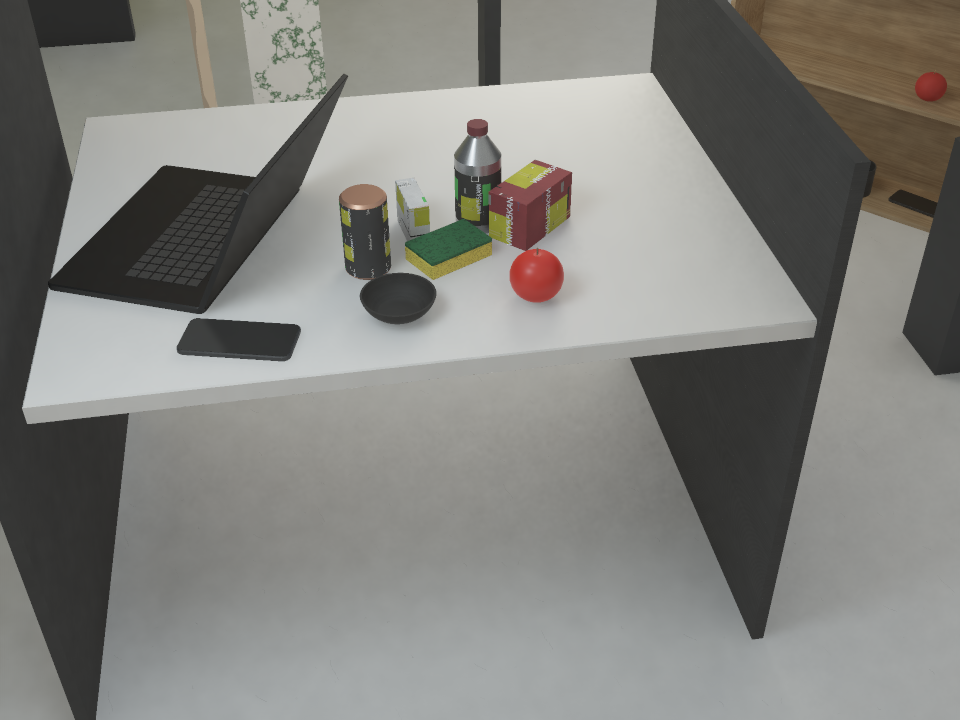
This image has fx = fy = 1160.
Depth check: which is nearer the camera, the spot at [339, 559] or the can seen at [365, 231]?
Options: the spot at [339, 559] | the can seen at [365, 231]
the can seen at [365, 231]
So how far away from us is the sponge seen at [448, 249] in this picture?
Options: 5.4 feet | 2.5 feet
5.4 feet
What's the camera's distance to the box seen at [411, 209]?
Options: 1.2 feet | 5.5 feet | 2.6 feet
5.5 feet
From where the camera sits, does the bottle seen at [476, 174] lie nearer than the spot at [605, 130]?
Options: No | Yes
Yes
